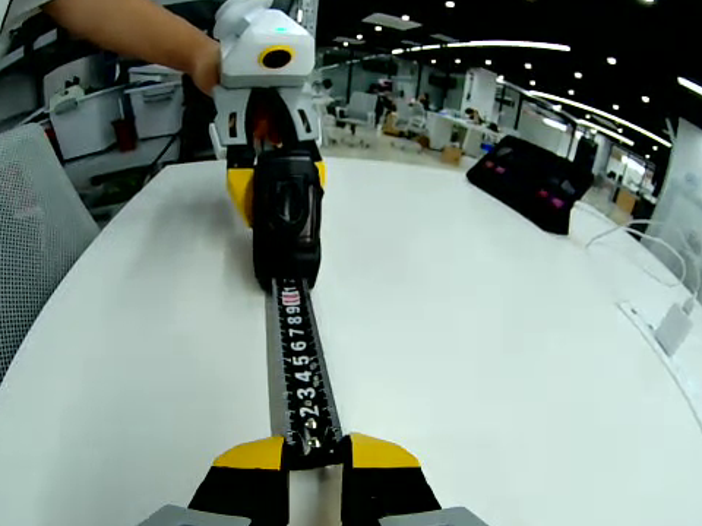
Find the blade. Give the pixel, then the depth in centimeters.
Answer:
(300, 366), 14.4 centimeters

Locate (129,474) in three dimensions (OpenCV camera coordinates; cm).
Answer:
(-9.9, 9.7, 9.0)

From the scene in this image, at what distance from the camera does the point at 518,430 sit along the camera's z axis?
14.8 centimetres

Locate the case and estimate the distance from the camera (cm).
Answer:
[287, 218], 19.8 cm

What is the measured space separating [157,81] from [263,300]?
1.327 metres

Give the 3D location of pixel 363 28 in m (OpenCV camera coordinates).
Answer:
(0.366, -4.388, 4.576)

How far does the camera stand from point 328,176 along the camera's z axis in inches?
20.29

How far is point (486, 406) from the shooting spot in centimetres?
16.2

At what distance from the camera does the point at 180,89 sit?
38.29 inches

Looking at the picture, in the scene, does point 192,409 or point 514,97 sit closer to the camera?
point 192,409

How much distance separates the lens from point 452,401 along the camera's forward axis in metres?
0.164

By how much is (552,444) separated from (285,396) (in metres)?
0.165

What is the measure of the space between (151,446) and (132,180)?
1.559 meters

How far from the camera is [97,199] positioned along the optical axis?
46.64 inches

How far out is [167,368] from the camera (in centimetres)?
14.8

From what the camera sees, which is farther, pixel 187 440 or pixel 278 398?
pixel 278 398

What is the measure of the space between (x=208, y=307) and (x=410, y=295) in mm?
157

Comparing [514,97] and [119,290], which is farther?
[514,97]

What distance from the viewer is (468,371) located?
7.32 inches
